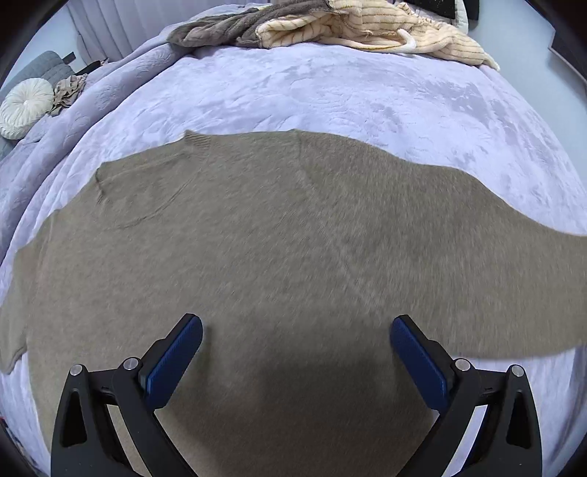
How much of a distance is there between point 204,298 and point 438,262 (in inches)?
5.96

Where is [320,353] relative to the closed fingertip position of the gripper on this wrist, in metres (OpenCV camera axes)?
(0.014, 0.022, -0.015)

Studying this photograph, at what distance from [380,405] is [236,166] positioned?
0.194 m

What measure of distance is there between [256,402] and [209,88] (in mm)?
325

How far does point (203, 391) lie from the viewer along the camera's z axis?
0.366ft

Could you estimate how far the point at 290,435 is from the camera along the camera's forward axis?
9.8cm

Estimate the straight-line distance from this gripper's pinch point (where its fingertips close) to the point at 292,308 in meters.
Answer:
0.002

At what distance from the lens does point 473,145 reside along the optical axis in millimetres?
145

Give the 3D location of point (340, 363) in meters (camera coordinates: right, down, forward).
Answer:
(0.025, 0.062, 0.112)

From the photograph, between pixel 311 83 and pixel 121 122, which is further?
pixel 121 122

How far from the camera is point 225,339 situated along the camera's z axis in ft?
0.407

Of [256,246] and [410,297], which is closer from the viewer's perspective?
[410,297]

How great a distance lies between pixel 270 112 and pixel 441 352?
0.728 feet

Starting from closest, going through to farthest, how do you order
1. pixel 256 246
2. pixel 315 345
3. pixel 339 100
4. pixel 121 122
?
pixel 315 345, pixel 256 246, pixel 339 100, pixel 121 122

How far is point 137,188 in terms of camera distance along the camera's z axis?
18.6cm

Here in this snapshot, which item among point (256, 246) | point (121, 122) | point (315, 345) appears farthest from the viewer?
point (121, 122)

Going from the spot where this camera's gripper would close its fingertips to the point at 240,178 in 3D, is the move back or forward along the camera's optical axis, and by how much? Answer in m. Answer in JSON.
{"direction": "forward", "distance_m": 0.036}

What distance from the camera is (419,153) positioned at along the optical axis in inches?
5.92

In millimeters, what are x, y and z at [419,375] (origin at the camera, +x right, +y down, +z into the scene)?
(52, 52, 74)

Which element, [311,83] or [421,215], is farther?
[311,83]

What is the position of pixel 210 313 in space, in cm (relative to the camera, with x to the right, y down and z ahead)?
(-5.3, 3.9, 13.1)

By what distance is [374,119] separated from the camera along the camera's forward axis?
0.165 m

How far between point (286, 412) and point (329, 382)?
3.1cm

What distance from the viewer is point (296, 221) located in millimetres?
150

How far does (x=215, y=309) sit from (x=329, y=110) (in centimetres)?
18.5

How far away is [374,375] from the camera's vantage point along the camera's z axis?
0.352 feet

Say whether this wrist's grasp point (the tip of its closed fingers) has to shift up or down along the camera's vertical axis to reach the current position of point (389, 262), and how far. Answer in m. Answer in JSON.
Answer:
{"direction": "up", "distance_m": 0.027}
